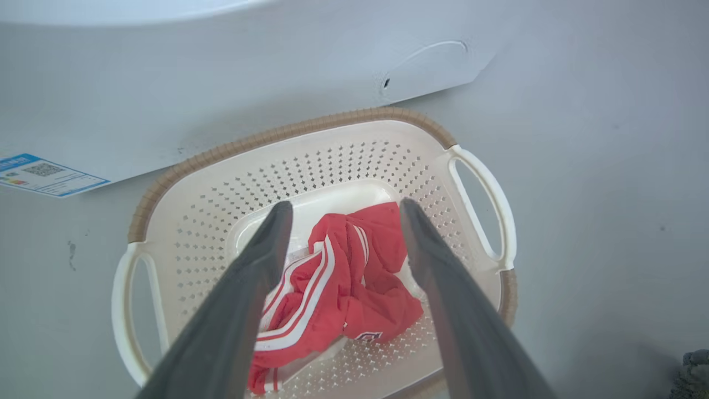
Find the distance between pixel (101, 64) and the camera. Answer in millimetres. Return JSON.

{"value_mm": 199}

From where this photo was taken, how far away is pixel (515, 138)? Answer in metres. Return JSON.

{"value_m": 0.434}

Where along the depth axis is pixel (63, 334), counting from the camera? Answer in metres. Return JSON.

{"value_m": 0.344}

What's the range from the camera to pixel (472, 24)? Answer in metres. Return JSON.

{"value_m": 0.276}

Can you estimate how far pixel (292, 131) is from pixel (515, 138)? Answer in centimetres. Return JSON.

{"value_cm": 36.3}

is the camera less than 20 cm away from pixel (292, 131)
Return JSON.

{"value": false}

